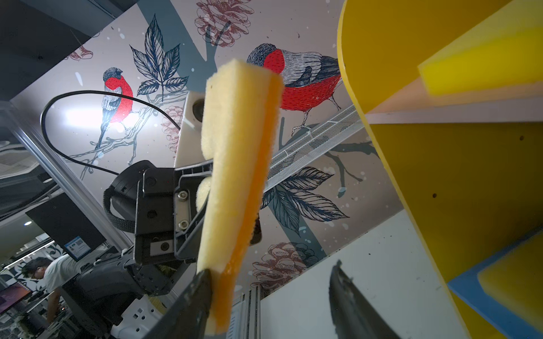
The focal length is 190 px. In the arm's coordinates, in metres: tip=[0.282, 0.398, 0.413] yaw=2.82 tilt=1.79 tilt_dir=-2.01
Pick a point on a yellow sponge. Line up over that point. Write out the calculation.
Yellow sponge: at (495, 57)
Spot straight below the gripper: (268, 275)
Error right in the image ~ 0.156 m
Error up in the image ~ 0.030 m
Image right, in the arm's axes = (cos(yaw), sin(yaw)) = (cos(2.82), sin(2.82)) = (-0.949, 0.316)
Image up, in the arm's axes = (-sin(yaw), cos(yaw)) = (-0.316, -0.949)
Move = error right * image right + error up * image up = 0.156 * (-0.949, 0.316) + 0.030 * (-0.316, -0.949) = (-0.158, 0.021) m
New position = tip + move = (0.282, 0.398) + (-0.158, 0.021) = (0.124, 0.419) m
Distance to move = sqrt((-0.158)**2 + 0.021**2) = 0.159 m
Lined up before moving (within 0.02 m)? 0.159 >= 0.02, so no
